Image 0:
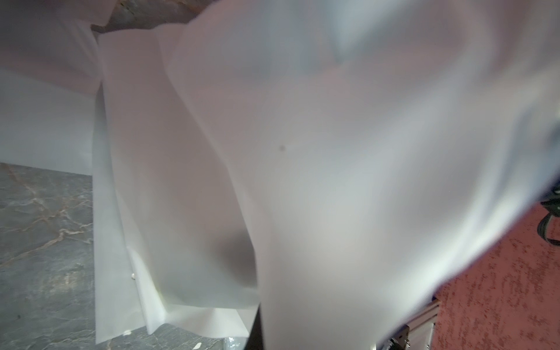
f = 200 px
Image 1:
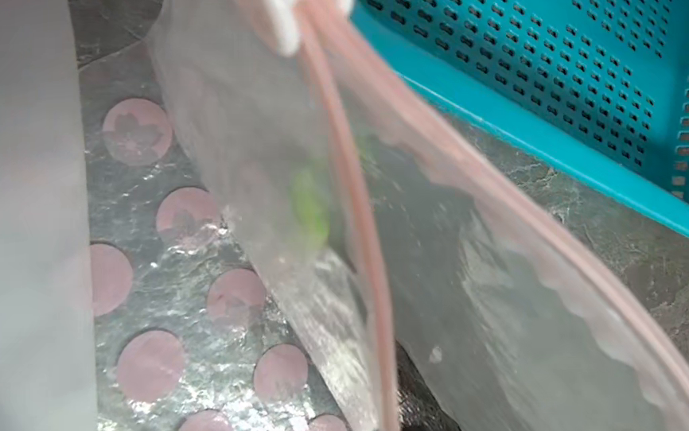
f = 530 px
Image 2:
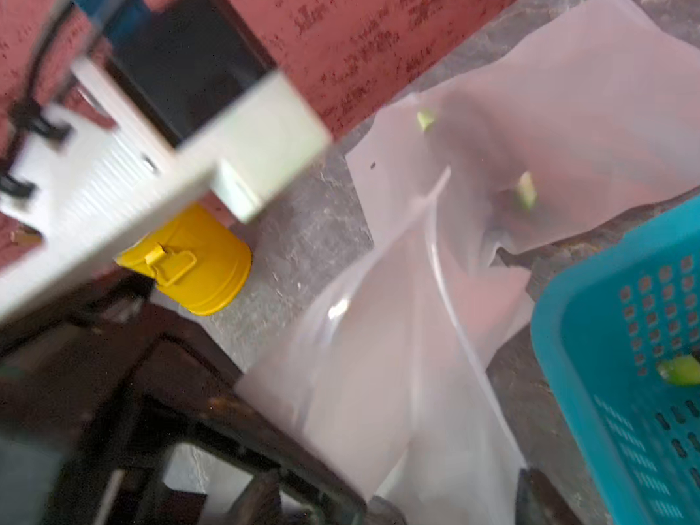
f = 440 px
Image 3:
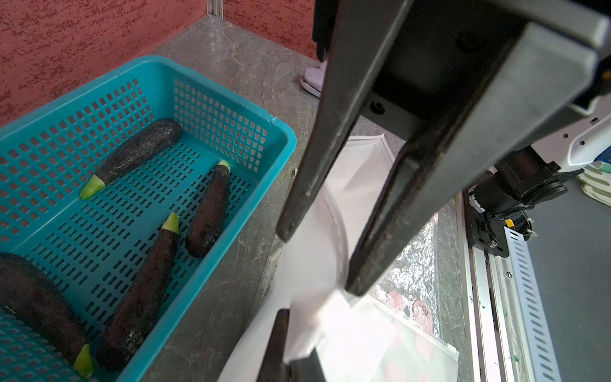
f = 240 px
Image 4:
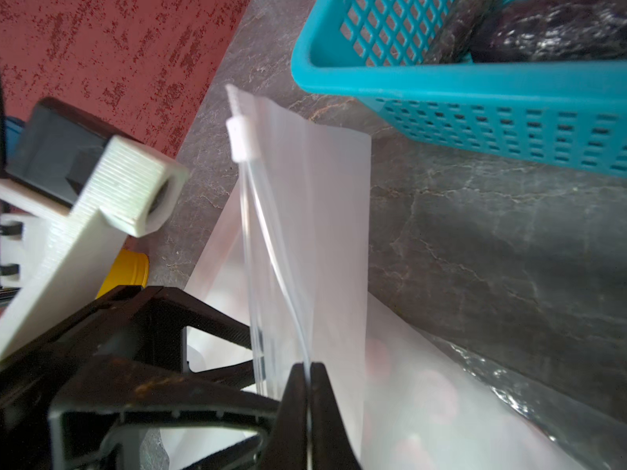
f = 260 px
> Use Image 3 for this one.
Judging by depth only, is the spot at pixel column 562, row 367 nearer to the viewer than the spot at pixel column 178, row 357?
No.
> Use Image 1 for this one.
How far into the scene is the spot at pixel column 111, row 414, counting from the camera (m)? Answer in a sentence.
From the look of it, the spot at pixel column 111, row 414 is 0.232 m from the camera.
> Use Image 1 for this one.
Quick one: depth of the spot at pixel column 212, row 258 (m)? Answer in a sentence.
The camera is separated from the spot at pixel column 212, row 258 by 0.246 m.
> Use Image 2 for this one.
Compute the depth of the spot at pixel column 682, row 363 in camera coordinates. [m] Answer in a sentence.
From where the picture was taken, the spot at pixel column 682, row 363 is about 0.227 m away.
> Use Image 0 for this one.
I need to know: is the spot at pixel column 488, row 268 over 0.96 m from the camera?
No.
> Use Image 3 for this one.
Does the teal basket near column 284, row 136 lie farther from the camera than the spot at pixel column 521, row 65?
Yes.
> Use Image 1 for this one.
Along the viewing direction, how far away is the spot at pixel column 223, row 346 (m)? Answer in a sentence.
From the look of it, the spot at pixel column 223, row 346 is 0.251 m from the camera.
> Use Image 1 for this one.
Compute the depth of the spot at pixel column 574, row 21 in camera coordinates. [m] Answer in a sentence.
From the look of it, the spot at pixel column 574, row 21 is 0.330 m from the camera.
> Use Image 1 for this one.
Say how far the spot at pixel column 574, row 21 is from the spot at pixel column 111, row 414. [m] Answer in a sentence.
Between the spot at pixel column 574, row 21 and the spot at pixel column 111, row 414, the distance is 0.325 m.
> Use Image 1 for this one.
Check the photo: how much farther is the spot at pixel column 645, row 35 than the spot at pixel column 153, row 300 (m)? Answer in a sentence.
Subtracting the depth of the spot at pixel column 153, row 300 from that of the spot at pixel column 645, row 35 gives 0.125 m.
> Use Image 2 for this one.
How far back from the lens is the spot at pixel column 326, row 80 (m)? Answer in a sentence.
The range from the camera to the spot at pixel column 326, row 80 is 0.570 m.
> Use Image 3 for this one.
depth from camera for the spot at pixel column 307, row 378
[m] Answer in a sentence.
The depth at the spot at pixel column 307, row 378 is 0.064 m.
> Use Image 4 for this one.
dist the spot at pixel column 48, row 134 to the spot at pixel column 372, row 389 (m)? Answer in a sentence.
Taking depth into account, the spot at pixel column 48, row 134 and the spot at pixel column 372, row 389 are 0.204 m apart.
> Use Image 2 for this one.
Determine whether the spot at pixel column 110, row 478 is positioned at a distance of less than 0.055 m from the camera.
No.
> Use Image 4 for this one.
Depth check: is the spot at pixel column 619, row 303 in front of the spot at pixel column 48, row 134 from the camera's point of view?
No.
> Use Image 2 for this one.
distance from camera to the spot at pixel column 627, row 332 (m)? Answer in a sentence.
Measured from the camera, the spot at pixel column 627, row 332 is 0.222 m away.
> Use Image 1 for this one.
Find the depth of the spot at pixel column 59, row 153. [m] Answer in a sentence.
The spot at pixel column 59, row 153 lies at roughly 0.219 m from the camera.
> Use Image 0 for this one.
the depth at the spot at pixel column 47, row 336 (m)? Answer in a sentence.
The distance between the lens and the spot at pixel column 47, row 336 is 0.163 m.
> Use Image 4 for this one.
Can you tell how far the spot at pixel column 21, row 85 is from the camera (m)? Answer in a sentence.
The spot at pixel column 21, row 85 appears at a camera distance of 0.369 m.
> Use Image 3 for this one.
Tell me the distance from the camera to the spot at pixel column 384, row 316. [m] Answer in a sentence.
The z-distance from the camera to the spot at pixel column 384, row 316 is 0.340 m.
